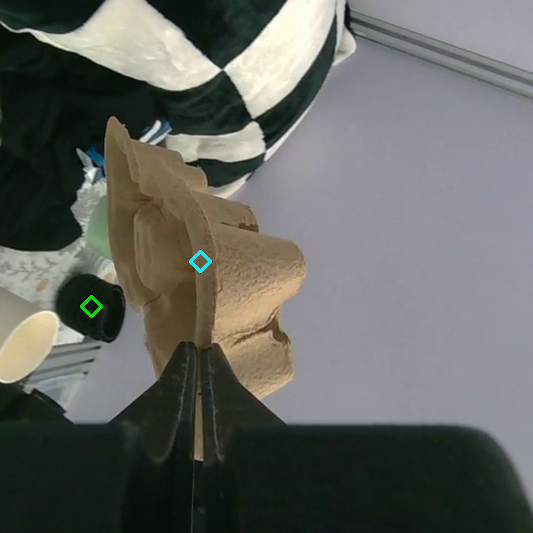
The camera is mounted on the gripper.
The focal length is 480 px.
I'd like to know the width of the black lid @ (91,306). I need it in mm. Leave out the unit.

111

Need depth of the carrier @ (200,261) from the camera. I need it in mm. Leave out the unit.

143

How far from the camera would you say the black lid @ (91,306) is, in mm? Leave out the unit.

718

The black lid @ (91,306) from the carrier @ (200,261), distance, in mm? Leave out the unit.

603

